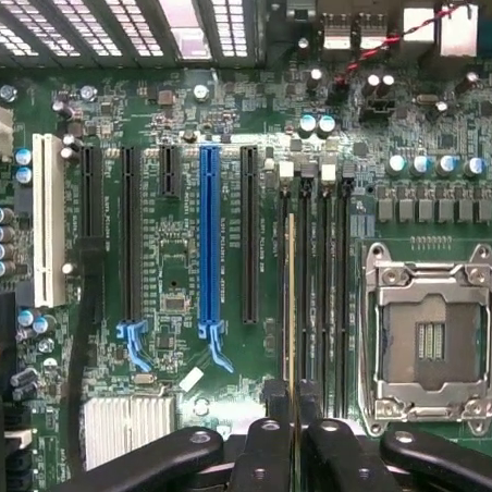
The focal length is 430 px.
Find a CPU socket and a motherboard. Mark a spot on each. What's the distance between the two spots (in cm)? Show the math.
CPU socket: pixel (429, 363), depth ≈ 22.6 cm
Motherboard: pixel (304, 229), depth ≈ 22.3 cm
Offset across the image ≈ 9.7 cm
Depth offset = 22.6 - 22.3 = 0.3 cm
Total distance = √(offset across the image² + depth offset²) = √(9.7² + 0.3²) = 9.7 cm
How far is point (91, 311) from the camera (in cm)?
21.2
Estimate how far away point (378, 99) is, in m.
0.21
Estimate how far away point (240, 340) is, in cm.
22.8
